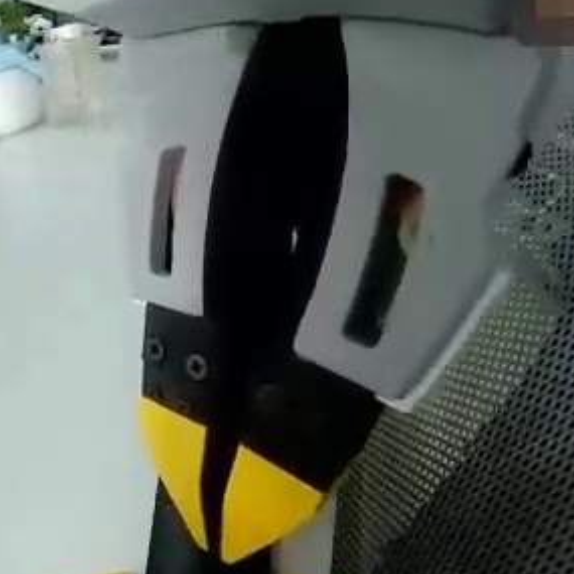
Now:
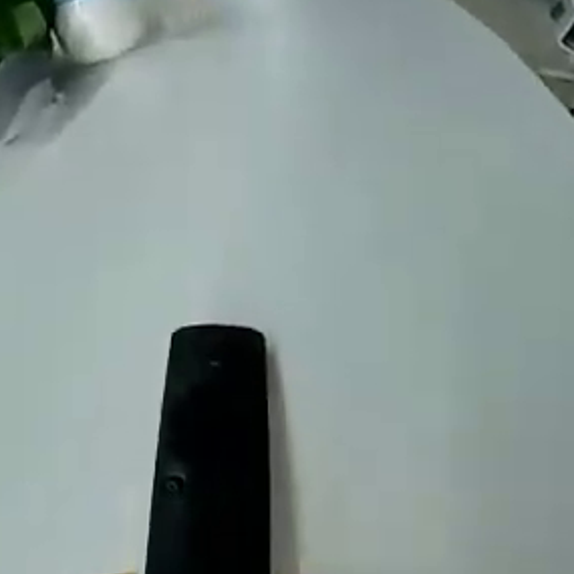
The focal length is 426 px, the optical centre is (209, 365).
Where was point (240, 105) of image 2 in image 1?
[27, 194]
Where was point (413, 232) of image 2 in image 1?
[40, 303]
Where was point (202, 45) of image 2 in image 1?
[61, 139]
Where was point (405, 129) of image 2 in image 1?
[121, 223]
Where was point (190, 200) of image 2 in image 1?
out of view
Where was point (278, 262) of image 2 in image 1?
out of view
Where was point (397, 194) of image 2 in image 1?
[57, 273]
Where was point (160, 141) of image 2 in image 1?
out of view
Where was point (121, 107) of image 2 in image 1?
out of view
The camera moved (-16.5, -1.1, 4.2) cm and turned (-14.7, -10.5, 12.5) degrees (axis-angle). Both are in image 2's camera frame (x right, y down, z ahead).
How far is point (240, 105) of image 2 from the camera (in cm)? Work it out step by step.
In image 1: (27, 194)
Lens distortion: too large to triangulate
Depth ≈ 27.4 cm
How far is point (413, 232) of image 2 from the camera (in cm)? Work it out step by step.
In image 1: (40, 303)
Lens distortion: too large to triangulate
Depth ≈ 18.3 cm
